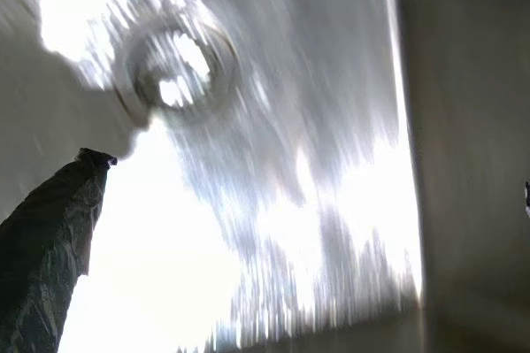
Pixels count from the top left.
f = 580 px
Prompt: Would the round drain strainer seen at (177,57) make it through a 22 cm-wide passage? (Y/N)
Response: Y

Prompt: camera to the round drain strainer seen at (177,57) distance pls
No need to be exact. Tell me briefly.
Response: The round drain strainer seen at (177,57) sits about 52 cm away.

